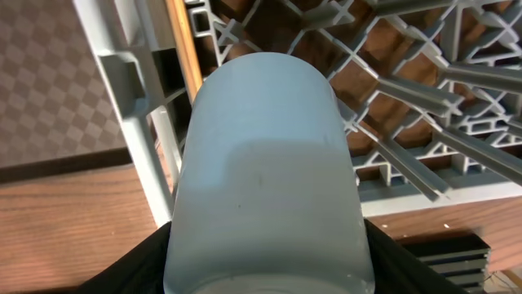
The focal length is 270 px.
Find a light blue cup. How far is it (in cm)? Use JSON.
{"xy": [265, 163], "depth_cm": 7.4}
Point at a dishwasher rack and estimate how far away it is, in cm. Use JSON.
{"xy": [139, 97], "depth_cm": 14.1}
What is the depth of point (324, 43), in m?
0.206
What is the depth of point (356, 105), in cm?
22.5
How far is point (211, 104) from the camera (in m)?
0.097
